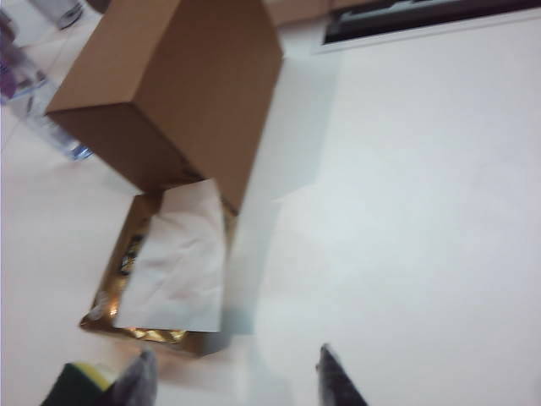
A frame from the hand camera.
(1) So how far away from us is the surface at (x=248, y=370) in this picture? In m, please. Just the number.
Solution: 0.328
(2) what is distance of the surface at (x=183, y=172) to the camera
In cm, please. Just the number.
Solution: 34.1
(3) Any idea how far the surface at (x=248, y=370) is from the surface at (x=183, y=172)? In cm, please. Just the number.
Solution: 17.9
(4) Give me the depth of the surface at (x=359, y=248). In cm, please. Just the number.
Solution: 34.8
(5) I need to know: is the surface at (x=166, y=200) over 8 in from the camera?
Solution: Yes
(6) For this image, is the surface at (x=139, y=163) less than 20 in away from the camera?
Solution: Yes
